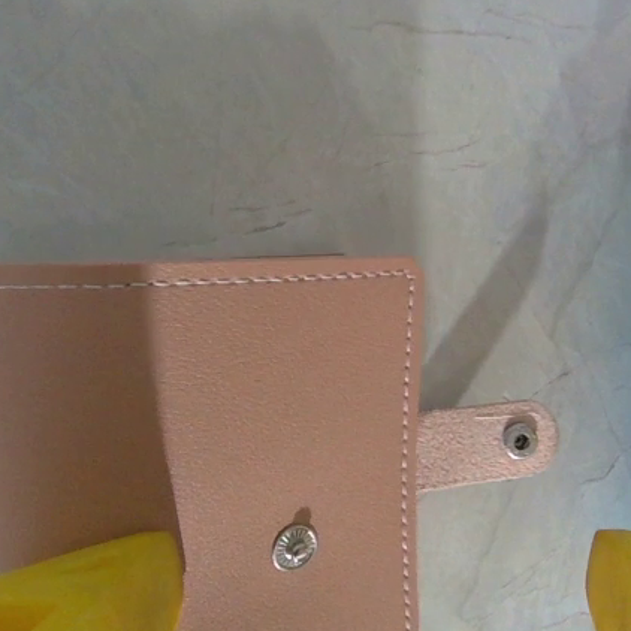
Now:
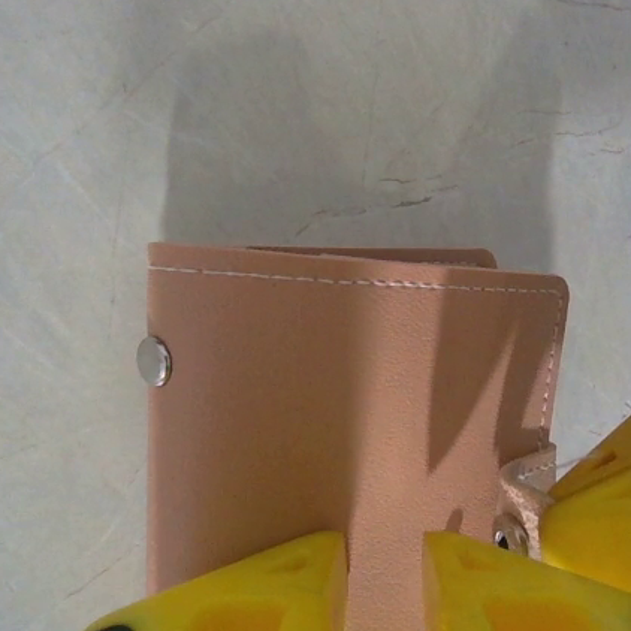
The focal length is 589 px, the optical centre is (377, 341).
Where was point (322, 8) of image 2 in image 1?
[159, 56]
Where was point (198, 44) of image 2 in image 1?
[31, 98]
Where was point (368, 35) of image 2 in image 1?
[209, 77]
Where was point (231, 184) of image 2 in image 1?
[74, 225]
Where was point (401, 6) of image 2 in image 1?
[242, 48]
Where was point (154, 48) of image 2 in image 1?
out of view
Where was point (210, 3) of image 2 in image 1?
[41, 60]
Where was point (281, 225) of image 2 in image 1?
[129, 258]
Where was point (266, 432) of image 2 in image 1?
[102, 451]
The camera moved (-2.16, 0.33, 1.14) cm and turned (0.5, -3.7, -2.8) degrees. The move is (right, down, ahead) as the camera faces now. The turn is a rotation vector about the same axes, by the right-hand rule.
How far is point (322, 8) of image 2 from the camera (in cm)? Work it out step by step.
In image 1: (159, 56)
Lens distortion: small
Without the rotation = (159, 56) rotated by (-0.5, 3.7, 2.8) degrees = (216, 59)
Shift in x = 216 - 322 = -106 px
Pixels from centre = 216 - 377 = -161 px
Depth = (focal length × move right - pixels from centre × move ahead) / shift = (589 × (-2.16) - (-161) × 1.14) / (-106) = (-1272.24 - (-183.54)) / (-106) = -1088.7 / (-106) = 10.3 cm
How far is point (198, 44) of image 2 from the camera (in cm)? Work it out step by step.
In image 1: (31, 98)
Lens distortion: small
Without the rotation = (31, 98) rotated by (-0.5, 3.7, 2.8) degrees = (93, 97)
Shift in x = 93 - 198 = -105 px
Pixels from centre = 93 - 377 = -284 px
Depth = (focal length × move right - pixels from centre × move ahead) / shift = (589 × (-2.16) - (-284) × 1.14) / (-105) = (-1272.24 - (-323.76)) / (-105) = -948.48 / (-105) = 9.0 cm
